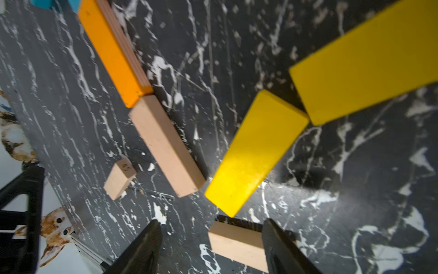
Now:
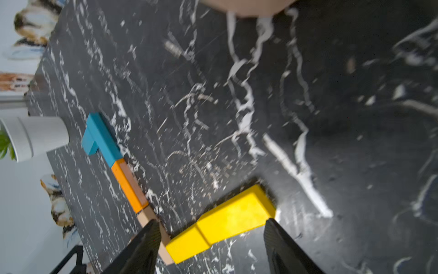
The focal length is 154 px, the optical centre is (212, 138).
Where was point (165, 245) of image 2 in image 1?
[183, 161]
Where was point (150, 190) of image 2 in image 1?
[159, 58]
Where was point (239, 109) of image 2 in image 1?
out of view
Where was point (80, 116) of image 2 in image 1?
out of view
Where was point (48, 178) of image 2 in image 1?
out of view
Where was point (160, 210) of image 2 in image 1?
[177, 100]
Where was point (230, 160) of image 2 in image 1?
out of view
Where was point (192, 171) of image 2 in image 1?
out of view
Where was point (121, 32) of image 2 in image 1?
out of view
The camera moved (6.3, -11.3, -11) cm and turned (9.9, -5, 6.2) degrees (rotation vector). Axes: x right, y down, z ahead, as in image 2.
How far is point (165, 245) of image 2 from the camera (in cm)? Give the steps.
Same point in image 1: (183, 161)
Lens distortion: small, but non-square pixels can throw off triangulation
Depth by eye ≈ 24.0 cm
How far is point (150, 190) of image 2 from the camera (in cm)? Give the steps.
Same point in image 1: (159, 58)
Lens distortion: small, but non-square pixels can throw off triangulation
Depth by eye ≈ 24.8 cm
